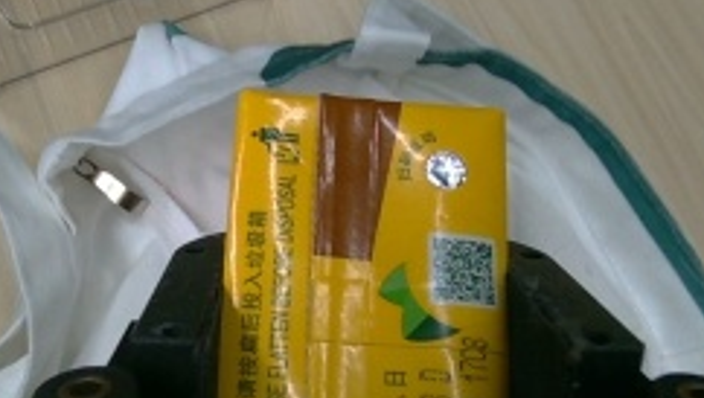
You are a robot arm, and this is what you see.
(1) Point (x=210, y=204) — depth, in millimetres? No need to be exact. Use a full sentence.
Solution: Seen from the camera, point (x=210, y=204) lies at a depth of 252 millimetres.
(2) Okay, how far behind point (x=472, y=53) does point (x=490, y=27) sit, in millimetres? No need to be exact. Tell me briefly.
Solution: Depth-wise, point (x=490, y=27) exceeds point (x=472, y=53) by 91 millimetres.
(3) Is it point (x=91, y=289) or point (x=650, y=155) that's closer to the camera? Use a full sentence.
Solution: Out of point (x=91, y=289) and point (x=650, y=155), closest to the camera is point (x=91, y=289).
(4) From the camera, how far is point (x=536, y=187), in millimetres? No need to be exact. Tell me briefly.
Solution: The depth at point (x=536, y=187) is 244 millimetres.
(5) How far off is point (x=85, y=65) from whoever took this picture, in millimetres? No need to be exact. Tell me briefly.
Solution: Point (x=85, y=65) has a depth from the camera of 280 millimetres.
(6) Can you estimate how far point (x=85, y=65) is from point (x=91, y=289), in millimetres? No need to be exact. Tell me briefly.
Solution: Point (x=91, y=289) and point (x=85, y=65) are 108 millimetres apart.
